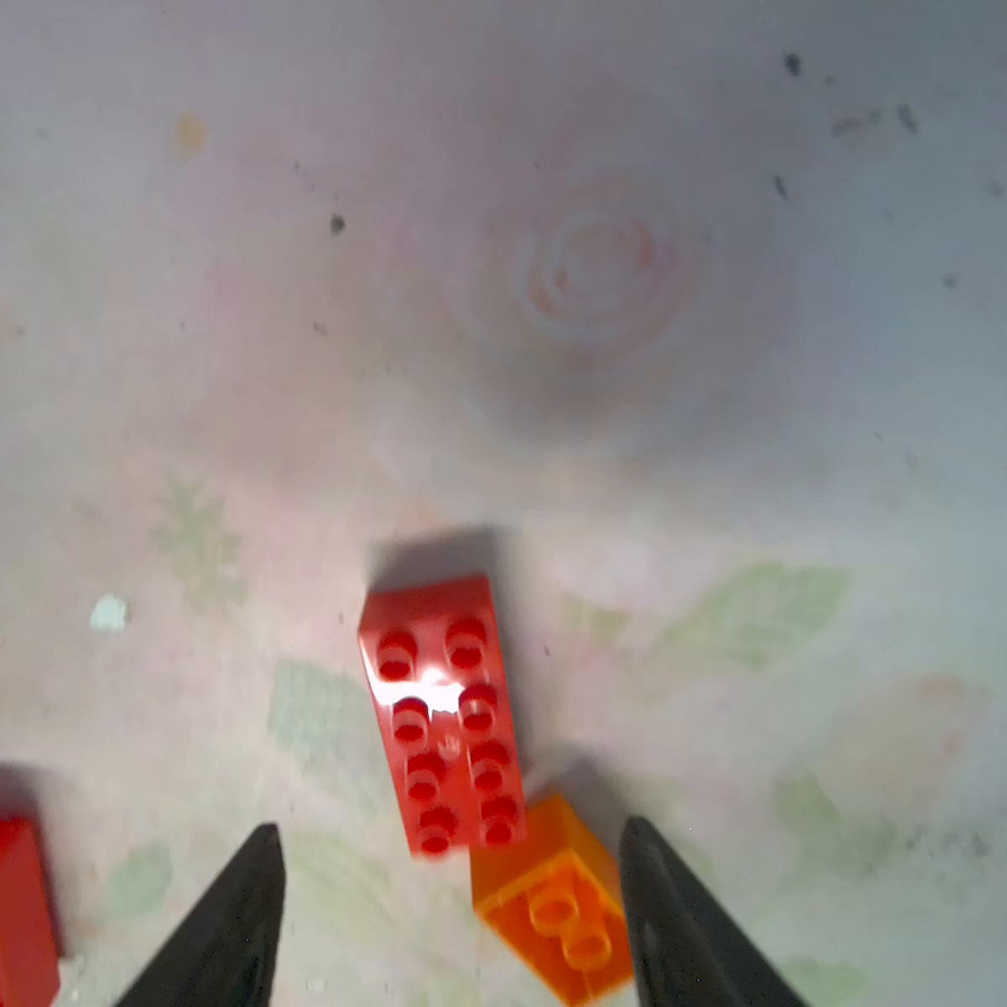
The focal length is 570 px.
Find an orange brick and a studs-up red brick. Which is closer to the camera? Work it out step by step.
Orange brick: at (544, 883), depth ≈ 15.1 cm
Studs-up red brick: at (426, 634), depth ≈ 12.6 cm
Depths: 12.6 < 15.1
Answer: studs-up red brick
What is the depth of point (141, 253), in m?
0.12
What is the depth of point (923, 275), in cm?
12.3
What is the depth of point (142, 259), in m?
0.12
